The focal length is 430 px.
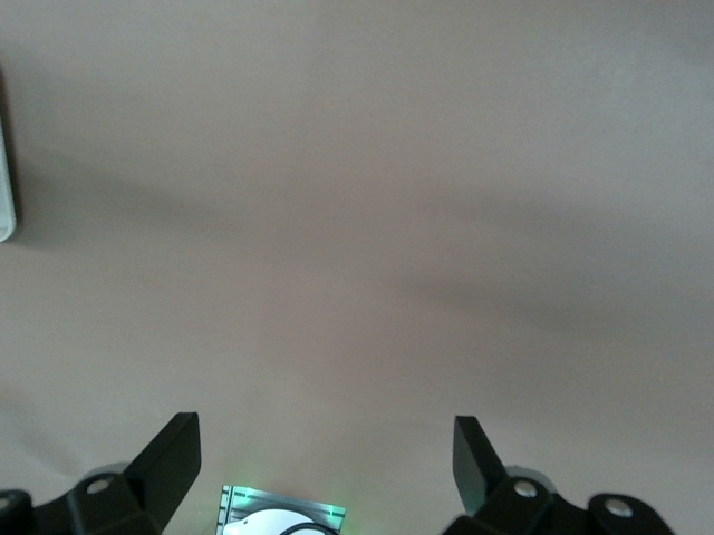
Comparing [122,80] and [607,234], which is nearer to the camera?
[122,80]

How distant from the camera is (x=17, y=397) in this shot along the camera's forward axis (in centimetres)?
60.2

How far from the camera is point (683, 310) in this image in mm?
501

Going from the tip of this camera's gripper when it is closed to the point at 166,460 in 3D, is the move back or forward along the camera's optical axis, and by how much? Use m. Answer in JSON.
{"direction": "back", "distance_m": 0.040}

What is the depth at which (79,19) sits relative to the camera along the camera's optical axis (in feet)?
1.343

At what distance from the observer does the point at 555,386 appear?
0.552 metres

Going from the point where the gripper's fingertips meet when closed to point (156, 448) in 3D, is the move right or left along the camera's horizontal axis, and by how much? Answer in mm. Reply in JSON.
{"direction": "left", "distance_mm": 48}

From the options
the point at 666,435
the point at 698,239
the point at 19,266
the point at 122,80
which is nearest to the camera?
the point at 122,80

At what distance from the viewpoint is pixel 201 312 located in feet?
1.750

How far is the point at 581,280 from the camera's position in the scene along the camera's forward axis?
492 mm

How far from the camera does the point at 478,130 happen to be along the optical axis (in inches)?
17.05

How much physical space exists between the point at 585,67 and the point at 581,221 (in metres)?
0.154

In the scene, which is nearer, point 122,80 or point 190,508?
point 122,80

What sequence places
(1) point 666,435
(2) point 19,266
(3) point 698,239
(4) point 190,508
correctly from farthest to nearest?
(4) point 190,508
(1) point 666,435
(2) point 19,266
(3) point 698,239

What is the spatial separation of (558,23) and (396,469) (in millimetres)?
583

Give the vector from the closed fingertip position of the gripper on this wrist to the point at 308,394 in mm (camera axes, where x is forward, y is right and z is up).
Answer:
(413, -58, -107)

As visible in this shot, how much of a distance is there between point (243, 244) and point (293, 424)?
0.268 meters

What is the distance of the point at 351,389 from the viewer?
57.0 cm

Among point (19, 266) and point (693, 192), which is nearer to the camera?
point (693, 192)

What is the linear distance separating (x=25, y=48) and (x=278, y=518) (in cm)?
67.7

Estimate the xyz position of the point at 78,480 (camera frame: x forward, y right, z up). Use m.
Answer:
(0.669, -0.440, -0.332)

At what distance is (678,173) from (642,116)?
0.075 m

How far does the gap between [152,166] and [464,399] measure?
471 mm

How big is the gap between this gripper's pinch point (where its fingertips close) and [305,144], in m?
0.343

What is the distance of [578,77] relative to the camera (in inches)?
16.11

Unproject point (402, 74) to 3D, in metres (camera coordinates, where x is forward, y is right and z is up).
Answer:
(0.415, 0.041, 0.189)

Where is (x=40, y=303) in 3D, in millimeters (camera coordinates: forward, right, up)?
(538, -401, -43)
